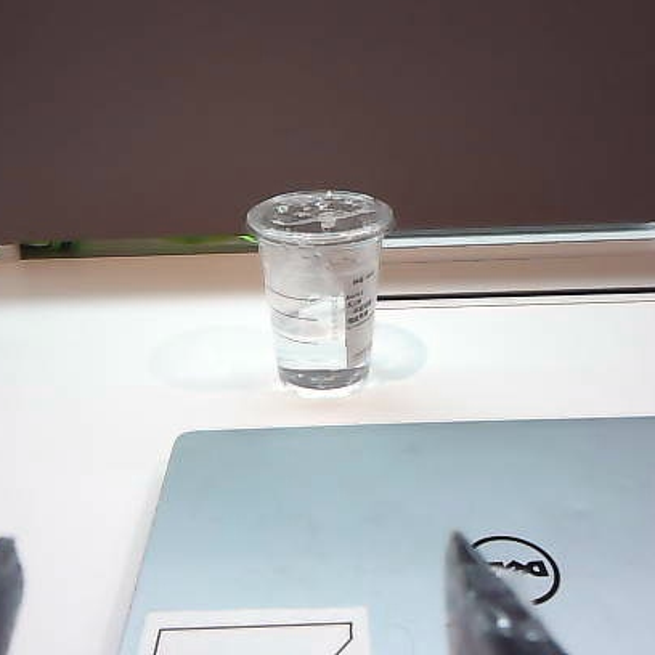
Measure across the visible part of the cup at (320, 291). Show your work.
Real span: about 13.7 cm
Opposite edges: (320, 191), (320, 390)
Span in pixels = 390 - 191 = 199 px
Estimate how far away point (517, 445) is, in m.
0.404
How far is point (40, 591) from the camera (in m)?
0.342
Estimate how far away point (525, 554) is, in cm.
32.7
